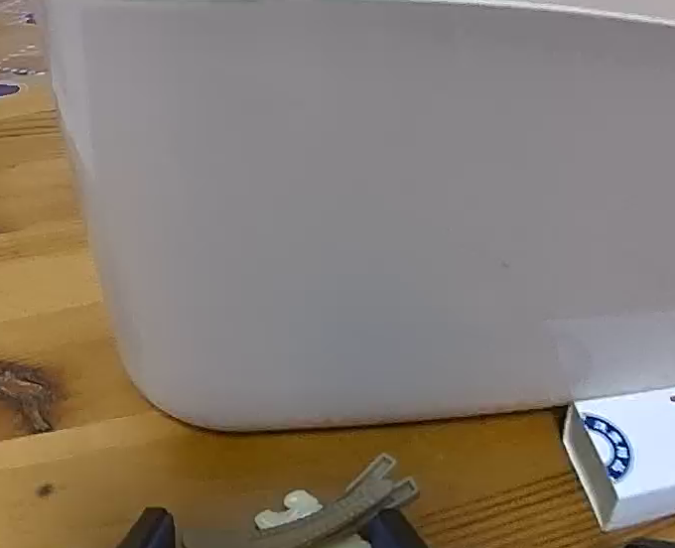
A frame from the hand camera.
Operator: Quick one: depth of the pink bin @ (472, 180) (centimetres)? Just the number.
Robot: 13.1
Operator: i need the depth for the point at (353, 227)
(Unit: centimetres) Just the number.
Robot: 13.5
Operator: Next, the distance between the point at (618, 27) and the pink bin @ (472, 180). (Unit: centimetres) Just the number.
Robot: 3.8
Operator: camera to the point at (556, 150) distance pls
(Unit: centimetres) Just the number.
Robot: 12.9
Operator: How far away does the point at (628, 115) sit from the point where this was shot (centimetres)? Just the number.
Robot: 12.6
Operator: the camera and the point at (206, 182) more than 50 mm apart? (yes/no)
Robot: Yes.
